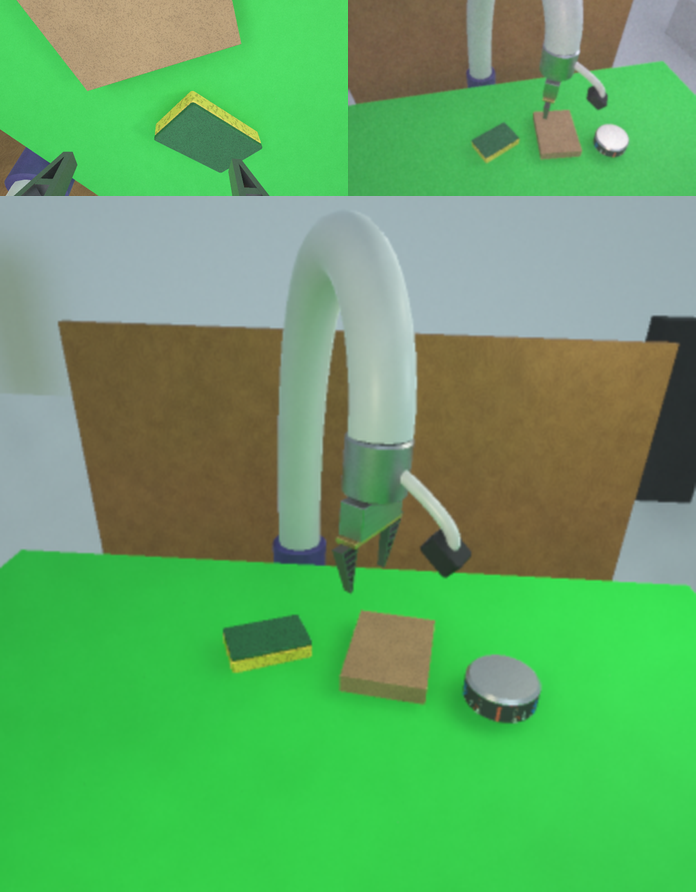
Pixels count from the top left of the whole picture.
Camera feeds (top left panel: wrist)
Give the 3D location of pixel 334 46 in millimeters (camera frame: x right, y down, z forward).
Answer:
(139, -44, 203)

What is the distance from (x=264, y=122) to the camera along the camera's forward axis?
0.27 m

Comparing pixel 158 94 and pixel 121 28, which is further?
pixel 158 94

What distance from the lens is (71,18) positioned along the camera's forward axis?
0.552 ft

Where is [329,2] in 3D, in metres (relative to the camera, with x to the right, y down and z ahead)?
(0.118, -0.073, 0.179)

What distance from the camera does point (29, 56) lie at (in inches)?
8.62

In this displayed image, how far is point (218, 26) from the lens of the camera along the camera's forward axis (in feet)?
0.55

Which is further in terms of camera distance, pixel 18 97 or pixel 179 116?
pixel 18 97

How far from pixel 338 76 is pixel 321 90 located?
2.0 cm

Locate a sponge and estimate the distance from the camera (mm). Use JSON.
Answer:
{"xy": [206, 133], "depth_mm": 244}

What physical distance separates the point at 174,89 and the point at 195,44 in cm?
6.9

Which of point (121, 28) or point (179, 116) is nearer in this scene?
point (121, 28)

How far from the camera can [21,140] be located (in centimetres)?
30.0

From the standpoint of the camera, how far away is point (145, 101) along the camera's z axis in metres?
0.25

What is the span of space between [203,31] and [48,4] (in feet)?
0.36

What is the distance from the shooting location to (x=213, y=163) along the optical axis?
0.914 feet

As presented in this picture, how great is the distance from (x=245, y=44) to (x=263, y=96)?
6.5 cm

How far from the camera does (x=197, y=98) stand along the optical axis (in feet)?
0.76

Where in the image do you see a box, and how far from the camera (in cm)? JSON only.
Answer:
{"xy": [131, 34], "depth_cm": 17.5}
